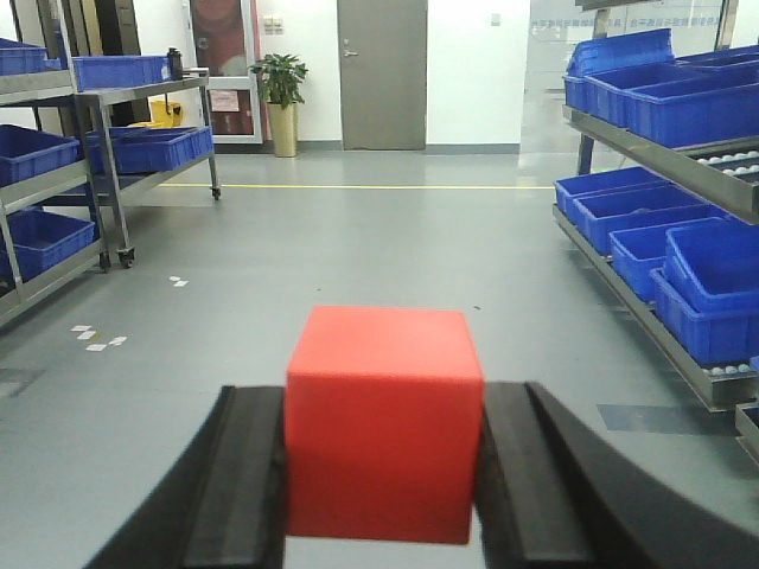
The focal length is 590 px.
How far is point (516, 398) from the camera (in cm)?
10.4
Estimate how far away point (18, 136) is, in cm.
258.4
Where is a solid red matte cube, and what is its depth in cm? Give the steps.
Location: (383, 396)
Endpoints: (376, 538), (388, 308)
Size in pixels = √((388 - 376)² + (538 - 308)²) = 230 px
Actual size ≈ 4.2 cm
Depth = focal length · actual size / size in pixels = 590 · 4.2 / 230 = 10.8 cm
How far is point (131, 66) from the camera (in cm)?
329.4
